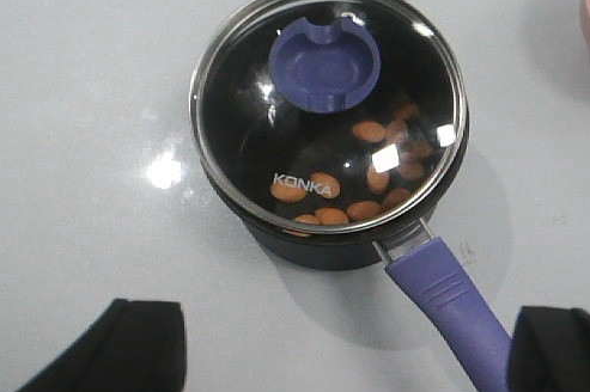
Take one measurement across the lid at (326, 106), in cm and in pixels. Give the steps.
Real size: about 17.0 cm
Edge pixels: (195, 136), (460, 77)
Apparent size = sqrt((460 - 195)^2 + (136 - 77)^2) = 271 px
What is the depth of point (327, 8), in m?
0.390
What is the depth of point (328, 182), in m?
0.352
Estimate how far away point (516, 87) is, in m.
0.474
